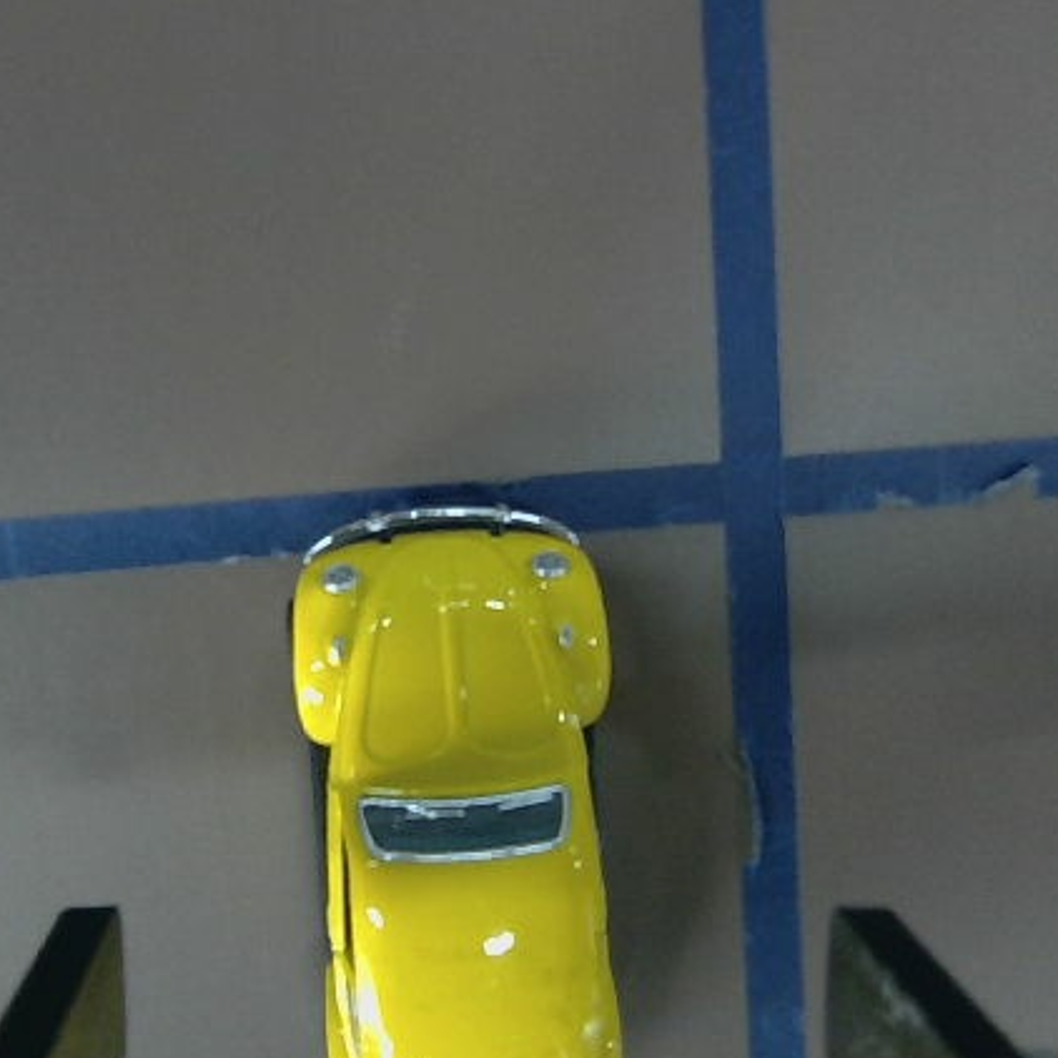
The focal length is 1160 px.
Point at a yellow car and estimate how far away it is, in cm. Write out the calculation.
Location: (460, 866)
Edge pixels: (326, 818), (595, 810)
Apparent span = sqrt((595 - 326)^2 + (818 - 810)^2) = 269 px
Real span: about 3.9 cm
Depth = focal length * real span / apparent span = 1160 * 3.9 / 269 = 16.8 cm
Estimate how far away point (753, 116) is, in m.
0.183
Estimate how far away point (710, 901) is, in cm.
20.1
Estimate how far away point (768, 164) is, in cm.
18.4
